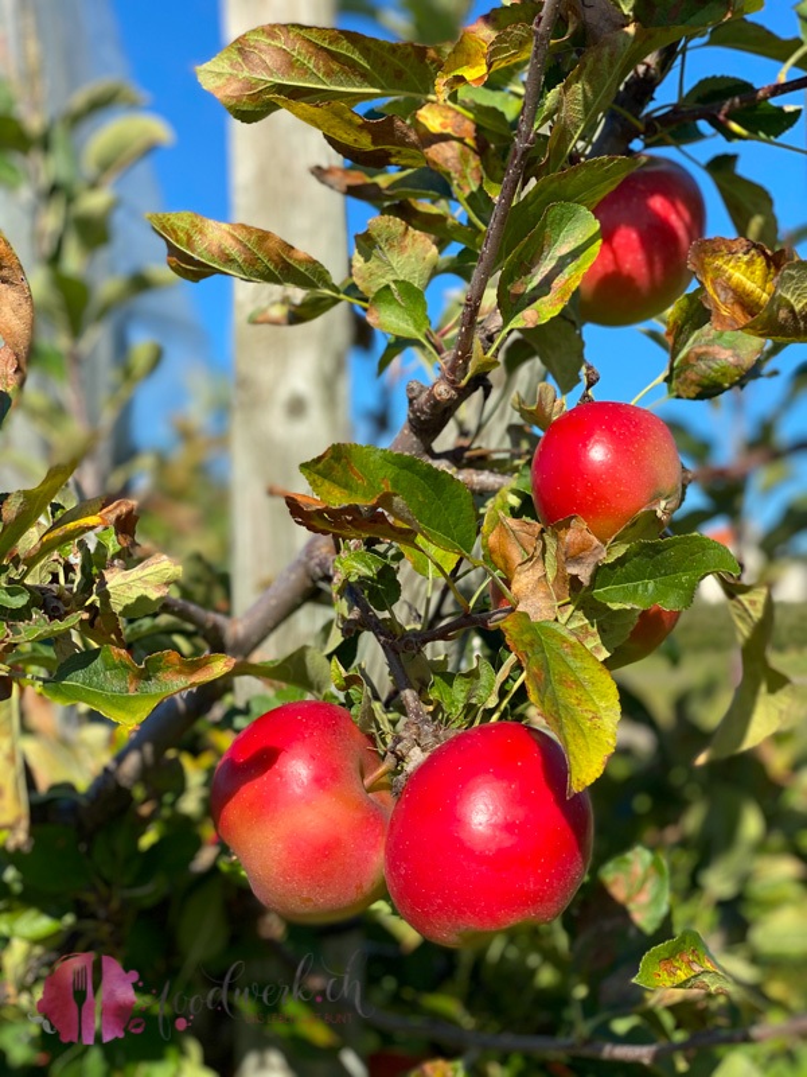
Relative to the camera, the red apple seen at <304, 812> sits at a depth of 49.9 cm.
Measured from the camera, the point at <374, 835> is 50.7 cm away.
Relative to the camera, the green leaf seen at <312, 70> sits at a depth of 50.1 cm.
The estimated distance from the red apple seen at <304, 812> to the point at <250, 73> is 24.8 cm.
The camera's distance to the point at <579, 241> comes out to 48.2 cm.
